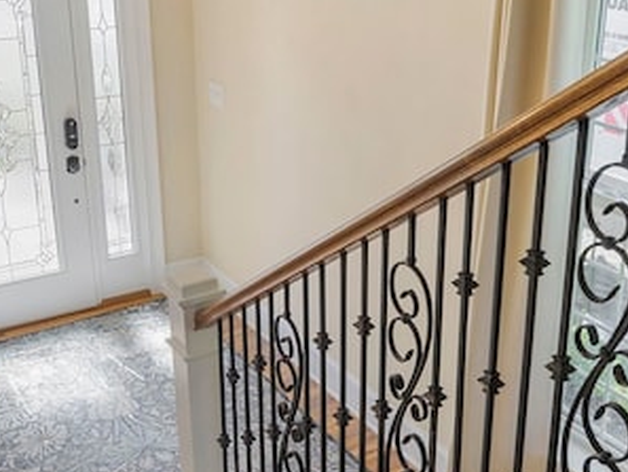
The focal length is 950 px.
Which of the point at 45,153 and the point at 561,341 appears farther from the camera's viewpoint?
the point at 45,153

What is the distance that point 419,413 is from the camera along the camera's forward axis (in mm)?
2333

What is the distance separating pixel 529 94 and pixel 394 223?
4.68 ft

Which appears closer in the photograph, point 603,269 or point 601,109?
point 601,109

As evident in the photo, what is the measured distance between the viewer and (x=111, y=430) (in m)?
4.98

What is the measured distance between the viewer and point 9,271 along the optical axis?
597 cm

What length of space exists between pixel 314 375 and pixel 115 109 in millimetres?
2094

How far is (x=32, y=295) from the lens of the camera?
6.06m

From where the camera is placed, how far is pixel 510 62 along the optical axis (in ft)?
10.4

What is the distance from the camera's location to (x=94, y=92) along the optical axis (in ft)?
19.1

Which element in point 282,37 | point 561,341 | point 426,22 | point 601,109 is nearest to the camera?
point 601,109

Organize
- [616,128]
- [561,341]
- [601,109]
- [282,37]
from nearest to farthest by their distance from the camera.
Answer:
[601,109] < [561,341] < [616,128] < [282,37]

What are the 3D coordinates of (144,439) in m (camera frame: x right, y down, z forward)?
(-0.86, 1.04, 4.91)

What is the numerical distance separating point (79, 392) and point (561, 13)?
349 centimetres

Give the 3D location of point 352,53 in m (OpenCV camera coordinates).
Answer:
(0.18, -0.85, 4.39)

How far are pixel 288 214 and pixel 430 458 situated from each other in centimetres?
312

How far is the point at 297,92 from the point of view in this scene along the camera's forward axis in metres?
4.90

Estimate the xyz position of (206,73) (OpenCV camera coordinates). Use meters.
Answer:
(-0.67, -1.01, 5.88)

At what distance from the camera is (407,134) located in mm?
4107

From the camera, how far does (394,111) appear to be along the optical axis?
4.16m

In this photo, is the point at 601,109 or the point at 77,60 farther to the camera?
the point at 77,60

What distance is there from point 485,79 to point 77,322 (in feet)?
11.5

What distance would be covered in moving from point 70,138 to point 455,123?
9.44 ft
